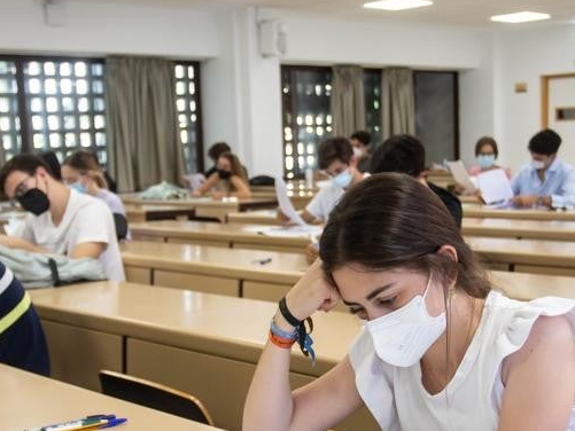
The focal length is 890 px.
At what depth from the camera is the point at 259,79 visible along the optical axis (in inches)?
418

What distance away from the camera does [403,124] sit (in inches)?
515

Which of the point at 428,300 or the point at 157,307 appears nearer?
the point at 428,300

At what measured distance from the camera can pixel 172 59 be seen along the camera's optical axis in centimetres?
1065

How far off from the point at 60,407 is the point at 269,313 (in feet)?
3.24

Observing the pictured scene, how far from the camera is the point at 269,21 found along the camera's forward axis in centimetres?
1050

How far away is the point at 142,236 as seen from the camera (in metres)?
6.23

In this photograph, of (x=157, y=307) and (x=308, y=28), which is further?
(x=308, y=28)

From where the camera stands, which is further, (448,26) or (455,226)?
(448,26)

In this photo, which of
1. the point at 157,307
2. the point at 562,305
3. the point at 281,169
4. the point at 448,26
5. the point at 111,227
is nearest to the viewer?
the point at 562,305

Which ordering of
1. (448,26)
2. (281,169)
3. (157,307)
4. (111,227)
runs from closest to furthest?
(157,307), (111,227), (281,169), (448,26)

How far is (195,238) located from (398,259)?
4.23m

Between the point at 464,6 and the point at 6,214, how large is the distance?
252 inches

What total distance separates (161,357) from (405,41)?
35.3 feet

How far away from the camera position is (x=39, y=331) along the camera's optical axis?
244 cm

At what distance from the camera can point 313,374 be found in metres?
2.10

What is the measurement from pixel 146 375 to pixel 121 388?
0.53 meters

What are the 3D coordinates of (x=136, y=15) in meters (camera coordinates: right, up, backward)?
(-1.71, 2.26, -10.05)

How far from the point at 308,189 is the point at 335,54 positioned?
360 cm

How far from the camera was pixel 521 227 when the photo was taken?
4.70 m

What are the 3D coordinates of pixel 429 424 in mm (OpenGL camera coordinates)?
(238, -351, -1485)

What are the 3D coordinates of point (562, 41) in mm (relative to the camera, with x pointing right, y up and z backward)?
(4102, 2588, -13246)

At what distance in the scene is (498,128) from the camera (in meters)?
13.9
